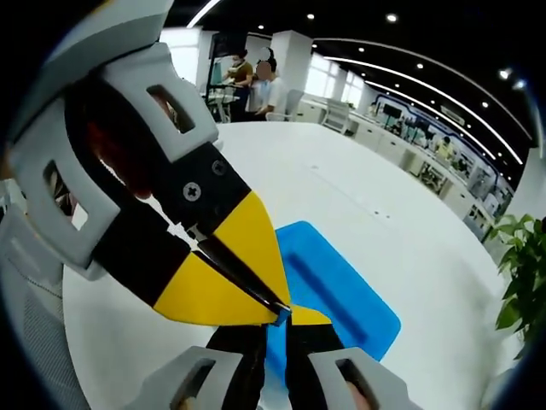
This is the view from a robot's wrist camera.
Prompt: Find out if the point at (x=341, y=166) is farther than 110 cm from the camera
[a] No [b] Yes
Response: a

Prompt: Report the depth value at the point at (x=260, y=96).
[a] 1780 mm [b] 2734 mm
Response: a

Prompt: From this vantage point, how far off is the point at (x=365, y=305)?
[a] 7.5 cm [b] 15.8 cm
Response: b

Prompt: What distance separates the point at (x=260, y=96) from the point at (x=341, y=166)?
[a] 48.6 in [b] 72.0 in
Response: b

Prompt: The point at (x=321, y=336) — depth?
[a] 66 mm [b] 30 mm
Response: a

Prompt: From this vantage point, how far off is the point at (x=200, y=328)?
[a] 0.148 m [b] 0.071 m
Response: a

